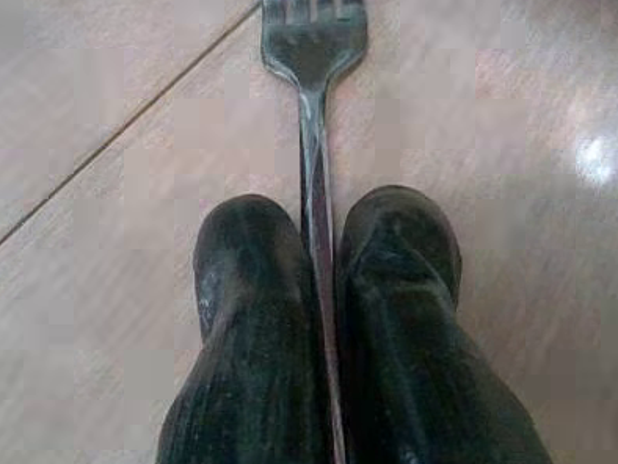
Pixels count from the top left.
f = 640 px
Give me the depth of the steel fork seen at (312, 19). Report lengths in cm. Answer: Depth: 13.0cm.
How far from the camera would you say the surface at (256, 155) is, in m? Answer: It's about 0.119m away.
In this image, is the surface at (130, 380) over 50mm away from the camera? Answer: yes
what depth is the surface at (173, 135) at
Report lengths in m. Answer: About 0.123m.
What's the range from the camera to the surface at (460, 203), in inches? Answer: Maybe 4.2in.
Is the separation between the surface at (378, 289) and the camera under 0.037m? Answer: no
